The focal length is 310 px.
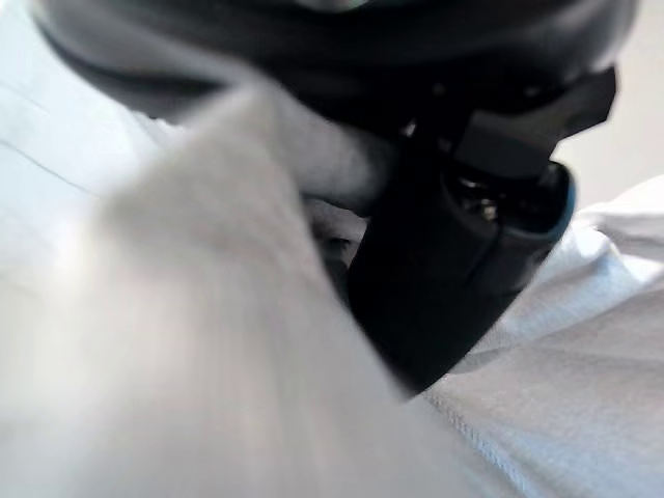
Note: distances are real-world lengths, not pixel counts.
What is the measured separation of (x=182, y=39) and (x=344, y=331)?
0.069 m

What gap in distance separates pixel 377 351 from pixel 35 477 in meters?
0.098

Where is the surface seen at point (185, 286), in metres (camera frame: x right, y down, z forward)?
(-0.034, 0.006, 0.067)

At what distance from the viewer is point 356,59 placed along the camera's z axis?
5.6cm

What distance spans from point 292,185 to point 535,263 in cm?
5.6

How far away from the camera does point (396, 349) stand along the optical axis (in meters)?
0.085

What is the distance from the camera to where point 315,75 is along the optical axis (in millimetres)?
61

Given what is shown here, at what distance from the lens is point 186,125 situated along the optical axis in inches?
2.88

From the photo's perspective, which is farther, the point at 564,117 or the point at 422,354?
the point at 422,354

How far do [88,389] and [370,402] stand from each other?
0.147 ft

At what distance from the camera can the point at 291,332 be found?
6.4 cm

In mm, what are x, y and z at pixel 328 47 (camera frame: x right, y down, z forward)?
(-3, -38, 57)

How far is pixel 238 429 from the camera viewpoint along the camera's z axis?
0.060 m

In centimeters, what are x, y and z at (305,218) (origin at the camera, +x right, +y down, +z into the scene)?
(-1.0, -1.0, 7.7)

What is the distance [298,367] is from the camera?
60mm

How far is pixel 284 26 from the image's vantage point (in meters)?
0.055

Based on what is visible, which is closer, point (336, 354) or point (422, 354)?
point (336, 354)

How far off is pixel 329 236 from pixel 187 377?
0.148ft

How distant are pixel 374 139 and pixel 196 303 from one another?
0.177ft

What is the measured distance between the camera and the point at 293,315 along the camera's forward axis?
0.065 metres
